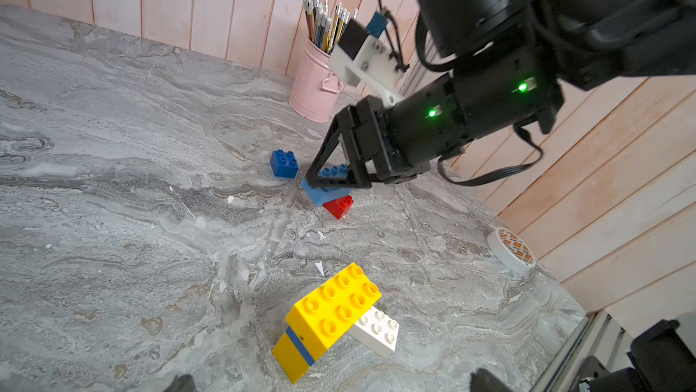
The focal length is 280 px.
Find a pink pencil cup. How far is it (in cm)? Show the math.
Location: (317, 86)
Edge pixels: (296, 75), (343, 88)
Size in pixels = sqrt((343 - 296)**2 + (88 - 75)**2) = 49 px
Actual size ~ 8.8 cm
Depth = focal length * actual size / size in pixels = 280 * 8.8 / 49 = 50.3 cm
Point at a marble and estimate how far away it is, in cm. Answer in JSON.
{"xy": [133, 247], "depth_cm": 24.3}
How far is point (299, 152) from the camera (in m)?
0.451
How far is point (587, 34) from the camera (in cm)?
15.1
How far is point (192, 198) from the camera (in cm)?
30.3
